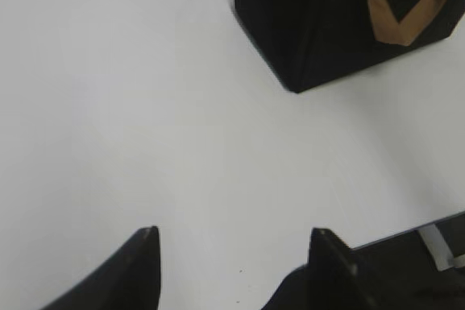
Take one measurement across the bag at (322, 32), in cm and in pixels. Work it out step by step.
Physical size: about 25.7 cm
Opposite edges: (245, 32), (451, 32)
Apparent size = 451 - 245 = 206 px
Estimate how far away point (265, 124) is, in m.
0.406
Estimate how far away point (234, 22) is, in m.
0.476
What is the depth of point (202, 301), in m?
0.314
